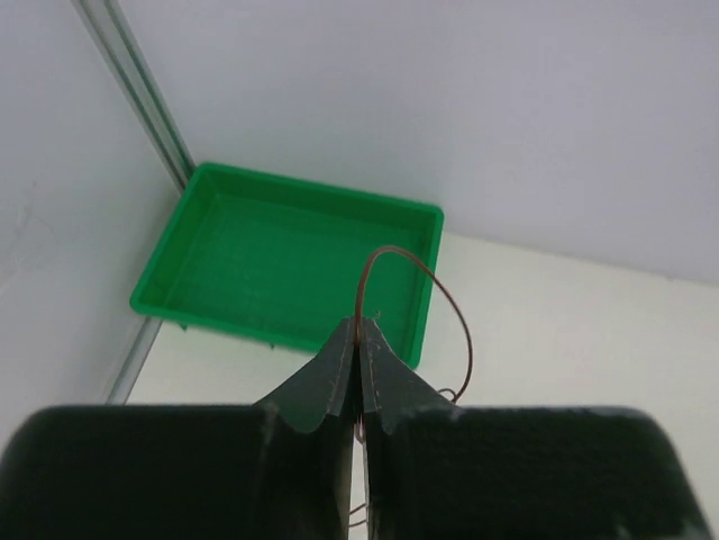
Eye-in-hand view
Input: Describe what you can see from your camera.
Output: A green plastic tray sits empty on a white surface, close to a corner where pale walls meet. My dark gripper fingers reach in from the bottom of the view, and a thin reddish-brown strand loops up near their tips.
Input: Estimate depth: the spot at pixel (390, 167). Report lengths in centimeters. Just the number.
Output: 58.1
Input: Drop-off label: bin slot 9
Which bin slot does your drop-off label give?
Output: Bin slot 9
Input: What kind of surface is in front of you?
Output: It is a plain white, flat surface enclosed by pale walls.
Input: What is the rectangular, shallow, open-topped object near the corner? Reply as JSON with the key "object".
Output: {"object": "green plastic tray"}
